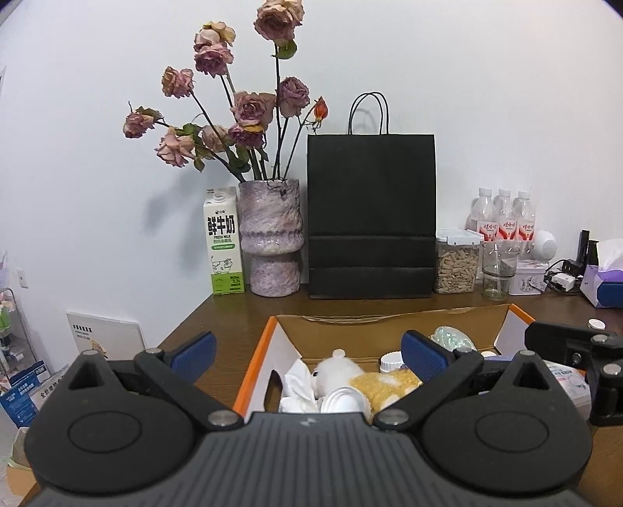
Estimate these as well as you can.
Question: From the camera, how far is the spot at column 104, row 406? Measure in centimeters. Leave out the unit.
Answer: 5.2

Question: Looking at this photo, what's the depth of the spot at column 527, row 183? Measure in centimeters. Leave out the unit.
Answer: 57.8

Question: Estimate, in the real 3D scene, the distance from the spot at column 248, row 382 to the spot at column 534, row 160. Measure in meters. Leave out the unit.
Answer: 0.810

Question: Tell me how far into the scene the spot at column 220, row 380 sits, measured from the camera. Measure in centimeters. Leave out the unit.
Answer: 33.8

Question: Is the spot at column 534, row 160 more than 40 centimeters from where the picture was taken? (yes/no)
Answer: yes

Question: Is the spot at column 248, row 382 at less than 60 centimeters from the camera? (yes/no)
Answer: yes

